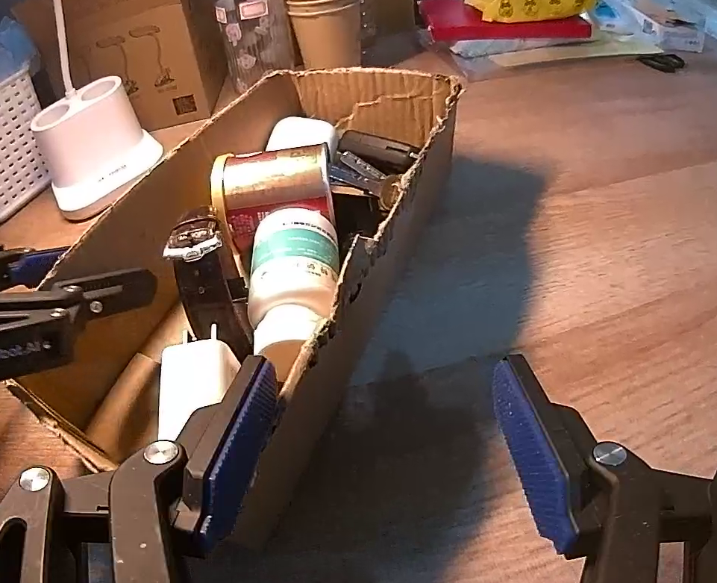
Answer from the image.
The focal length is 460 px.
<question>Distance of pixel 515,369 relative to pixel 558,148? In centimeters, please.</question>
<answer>25.2</answer>
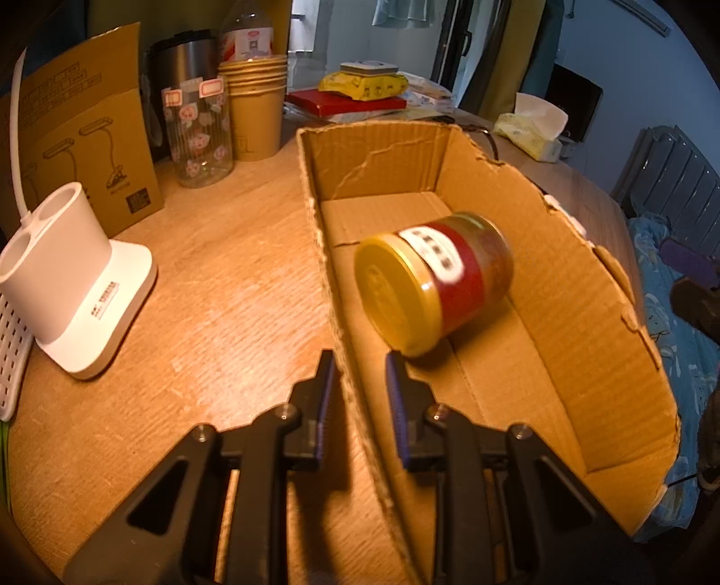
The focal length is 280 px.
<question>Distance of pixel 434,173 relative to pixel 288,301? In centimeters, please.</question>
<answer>16.0</answer>
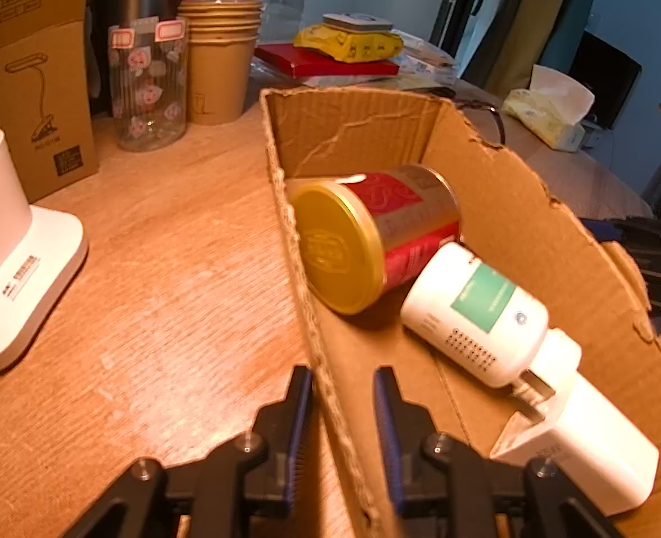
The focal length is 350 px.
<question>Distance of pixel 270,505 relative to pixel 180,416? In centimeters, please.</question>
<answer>6.7</answer>
